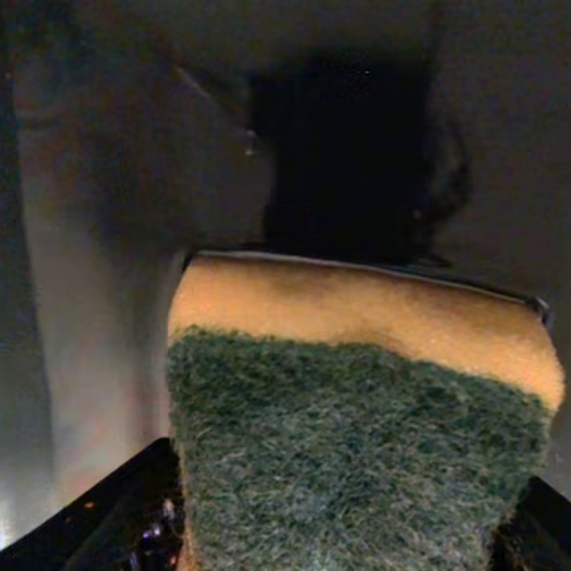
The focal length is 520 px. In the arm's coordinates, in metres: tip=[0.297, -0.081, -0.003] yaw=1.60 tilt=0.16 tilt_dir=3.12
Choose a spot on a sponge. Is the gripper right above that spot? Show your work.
Sponge: at (352, 398)
Going straight down, the gripper lands at: (319, 468)
Offset right in the picture ~ 0.005 m
Offset up in the picture ~ 0.026 m
Picture right, in the arm's axes = (cos(yaw), sin(yaw)) = (cos(1.60), sin(1.60)) = (-0.029, 1.000)
Picture up, in the arm's axes = (-sin(yaw), cos(yaw)) = (-1.000, -0.029)
Move = offset right * picture right + offset up * picture up = 0.005 * (-0.029, 1.000) + 0.026 * (-1.000, -0.029) = (-0.026, 0.004) m
New position = tip + move = (0.297, -0.081) + (-0.026, 0.004) = (0.271, -0.077) m
Length of the move = sqrt((-0.026)**2 + 0.004**2) = 0.026 m
Lined up (within 0.02 m)? 0.026 >= 0.02, so no
